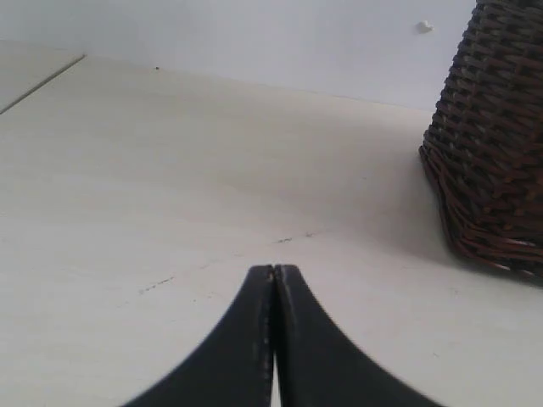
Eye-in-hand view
the basket at 496,144 depth estimate = 36.4 centimetres
point 92,256 vs point 132,163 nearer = point 92,256
point 198,364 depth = 7.0 centimetres
